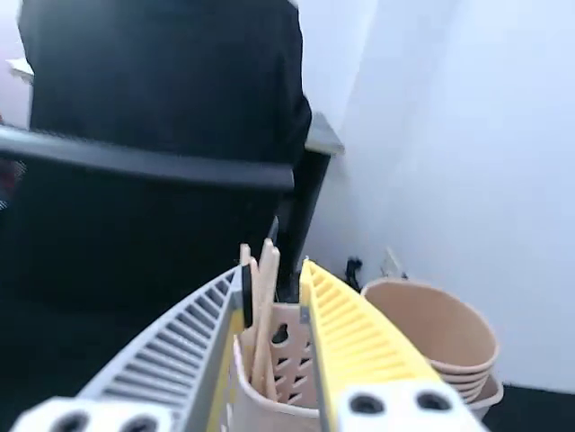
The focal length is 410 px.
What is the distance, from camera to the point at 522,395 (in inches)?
19.37

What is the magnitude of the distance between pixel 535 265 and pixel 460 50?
2.403 ft

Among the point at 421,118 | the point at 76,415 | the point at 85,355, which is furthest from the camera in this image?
the point at 421,118

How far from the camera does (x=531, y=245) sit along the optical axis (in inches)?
36.44

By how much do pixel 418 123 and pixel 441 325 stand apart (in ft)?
4.259

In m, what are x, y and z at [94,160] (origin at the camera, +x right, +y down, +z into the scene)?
(-0.164, -0.045, 0.368)

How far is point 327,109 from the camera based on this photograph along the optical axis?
1.614m

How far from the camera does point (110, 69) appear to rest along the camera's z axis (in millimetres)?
431

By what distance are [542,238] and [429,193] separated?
0.445 meters

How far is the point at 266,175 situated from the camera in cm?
42.4

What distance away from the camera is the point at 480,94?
3.840ft

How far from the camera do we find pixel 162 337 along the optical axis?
0.307ft

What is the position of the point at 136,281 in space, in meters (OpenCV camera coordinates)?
(-0.153, 0.076, 0.442)

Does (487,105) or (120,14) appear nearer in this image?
(120,14)

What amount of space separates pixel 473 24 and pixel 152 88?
1.172 m

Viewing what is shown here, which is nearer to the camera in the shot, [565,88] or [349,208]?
[565,88]

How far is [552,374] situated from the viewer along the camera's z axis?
0.822 metres

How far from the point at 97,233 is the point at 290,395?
9.73 inches

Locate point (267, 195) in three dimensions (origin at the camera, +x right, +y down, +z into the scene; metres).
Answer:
(-0.011, -0.016, 0.423)

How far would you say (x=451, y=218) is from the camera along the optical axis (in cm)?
120.6

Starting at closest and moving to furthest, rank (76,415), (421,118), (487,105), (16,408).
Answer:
1. (76,415)
2. (16,408)
3. (487,105)
4. (421,118)

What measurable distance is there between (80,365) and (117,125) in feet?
0.806

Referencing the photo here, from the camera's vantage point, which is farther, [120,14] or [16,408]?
[120,14]
